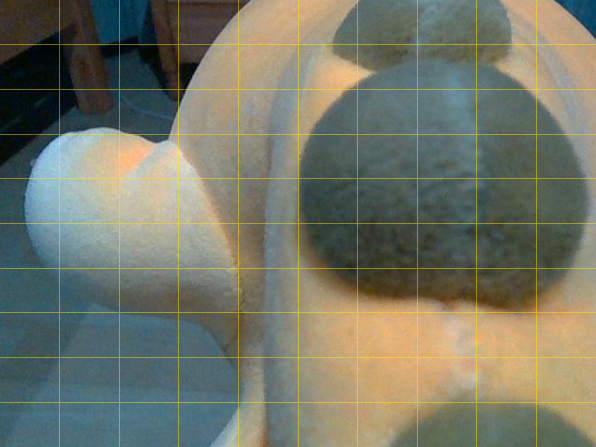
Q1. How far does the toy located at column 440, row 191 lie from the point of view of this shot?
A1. About 0.049 meters.

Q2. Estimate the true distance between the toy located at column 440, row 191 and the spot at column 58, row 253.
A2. About 0.101 meters.

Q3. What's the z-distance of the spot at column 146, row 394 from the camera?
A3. About 0.753 meters.

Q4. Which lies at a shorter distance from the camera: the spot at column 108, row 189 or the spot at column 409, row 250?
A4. The spot at column 409, row 250.

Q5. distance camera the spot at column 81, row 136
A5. About 0.135 meters.

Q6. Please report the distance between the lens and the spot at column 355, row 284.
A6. About 0.054 meters.

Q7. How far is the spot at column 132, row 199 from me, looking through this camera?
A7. About 0.124 meters.

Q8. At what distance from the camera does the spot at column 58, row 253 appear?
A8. About 0.127 meters.

